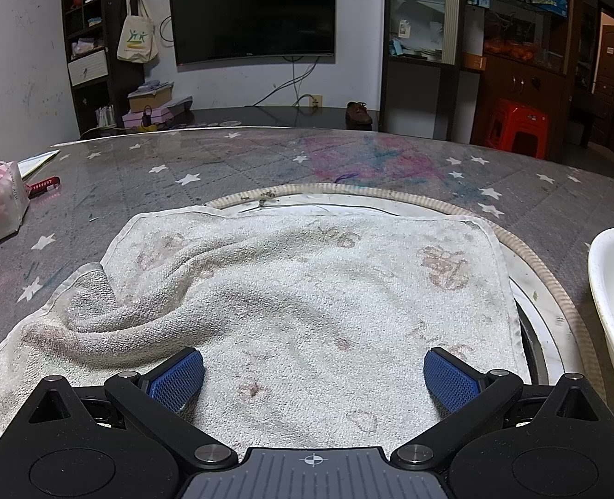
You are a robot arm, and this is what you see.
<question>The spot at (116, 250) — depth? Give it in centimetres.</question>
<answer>21.7</answer>
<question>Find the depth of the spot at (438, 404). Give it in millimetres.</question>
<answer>130</answer>
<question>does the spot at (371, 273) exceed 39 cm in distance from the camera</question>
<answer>No</answer>
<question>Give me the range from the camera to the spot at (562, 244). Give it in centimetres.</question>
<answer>22.8</answer>
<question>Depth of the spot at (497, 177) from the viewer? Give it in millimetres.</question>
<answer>327</answer>
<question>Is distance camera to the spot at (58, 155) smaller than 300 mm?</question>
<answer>No</answer>
